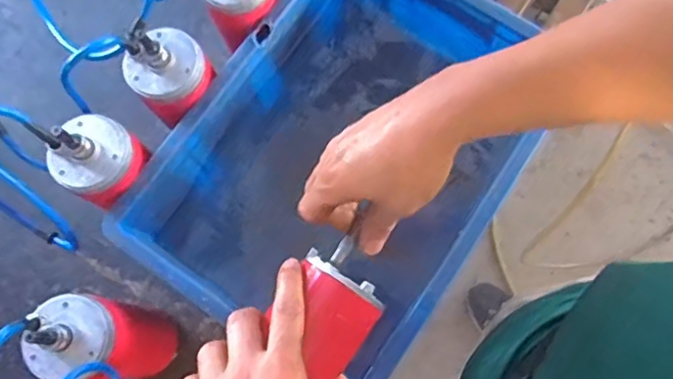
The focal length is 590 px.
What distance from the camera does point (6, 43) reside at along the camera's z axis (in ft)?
2.605

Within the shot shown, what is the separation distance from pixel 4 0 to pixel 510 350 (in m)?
0.752

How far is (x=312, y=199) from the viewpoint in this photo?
43.8cm

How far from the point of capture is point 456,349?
4.447 ft

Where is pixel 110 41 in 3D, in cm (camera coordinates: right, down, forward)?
(-19.9, -13.0, 54.3)

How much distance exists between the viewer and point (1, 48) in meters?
0.796

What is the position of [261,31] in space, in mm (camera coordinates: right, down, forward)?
(-74, -157, 605)

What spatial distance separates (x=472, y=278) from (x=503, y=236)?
0.401 feet

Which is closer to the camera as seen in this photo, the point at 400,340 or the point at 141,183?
the point at 400,340

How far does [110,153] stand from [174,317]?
216mm

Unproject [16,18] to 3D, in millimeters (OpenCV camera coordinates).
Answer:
(-406, -217, 792)

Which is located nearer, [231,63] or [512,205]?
[231,63]

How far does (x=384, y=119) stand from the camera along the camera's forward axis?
1.345 feet

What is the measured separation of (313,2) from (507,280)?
93.7cm

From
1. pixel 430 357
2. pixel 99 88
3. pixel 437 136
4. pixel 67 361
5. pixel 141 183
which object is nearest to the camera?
pixel 437 136

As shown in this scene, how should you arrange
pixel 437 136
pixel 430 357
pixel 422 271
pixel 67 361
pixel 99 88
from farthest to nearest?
pixel 430 357
pixel 99 88
pixel 422 271
pixel 67 361
pixel 437 136

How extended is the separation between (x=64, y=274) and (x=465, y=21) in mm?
536

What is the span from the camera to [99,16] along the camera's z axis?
2.553ft

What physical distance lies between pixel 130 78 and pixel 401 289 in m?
0.336

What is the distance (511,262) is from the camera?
1.375 m

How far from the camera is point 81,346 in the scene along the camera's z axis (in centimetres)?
51.2

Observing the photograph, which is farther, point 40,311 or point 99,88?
point 99,88

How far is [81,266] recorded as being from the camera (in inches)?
28.12
